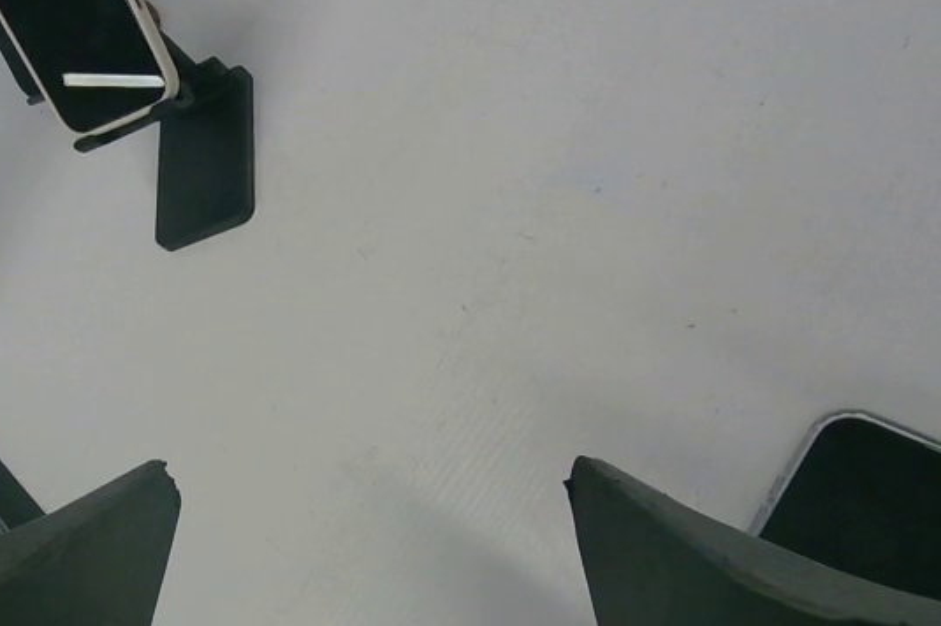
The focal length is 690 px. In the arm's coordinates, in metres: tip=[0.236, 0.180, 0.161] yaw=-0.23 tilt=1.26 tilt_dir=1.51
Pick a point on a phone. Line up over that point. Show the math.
Phone: pixel (87, 39)
Spot straight below the gripper: (544, 548)
Offset right in the picture ≈ -0.189 m
Offset up in the picture ≈ 0.256 m
Picture right, in the arm's axes = (cos(yaw), sin(yaw)) = (cos(-0.23), sin(-0.23)) = (0.974, -0.228)
Picture up, in the arm's axes = (-sin(yaw), cos(yaw)) = (0.228, 0.974)
Move = offset right * picture right + offset up * picture up = -0.189 * (0.974, -0.228) + 0.256 * (0.228, 0.974) = (-0.126, 0.292) m
Goal = tip + move = (0.236, 0.180) + (-0.126, 0.292) = (0.110, 0.472) m
Length of the move = sqrt((-0.126)^2 + 0.292^2) = 0.318 m
Already lined up (within 0.02 m)? 0.318 >= 0.02, so no
